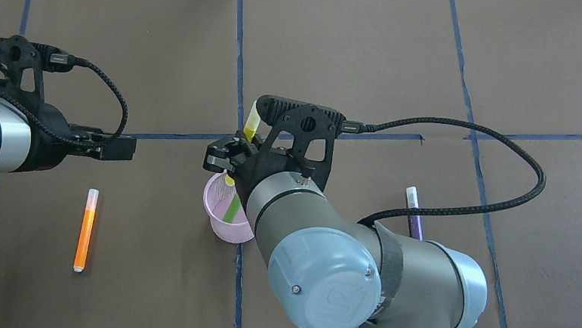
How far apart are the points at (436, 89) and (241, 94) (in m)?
0.345
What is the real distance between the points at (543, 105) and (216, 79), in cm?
57.8
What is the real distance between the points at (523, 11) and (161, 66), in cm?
68.4
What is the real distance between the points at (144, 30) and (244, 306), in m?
0.539
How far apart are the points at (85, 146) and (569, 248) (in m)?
0.740
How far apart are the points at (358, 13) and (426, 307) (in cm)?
70.3
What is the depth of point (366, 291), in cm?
39.7
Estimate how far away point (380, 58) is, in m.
0.954
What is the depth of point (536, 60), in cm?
95.7
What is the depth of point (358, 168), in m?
0.877
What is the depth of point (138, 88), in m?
0.930
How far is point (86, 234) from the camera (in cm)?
82.4
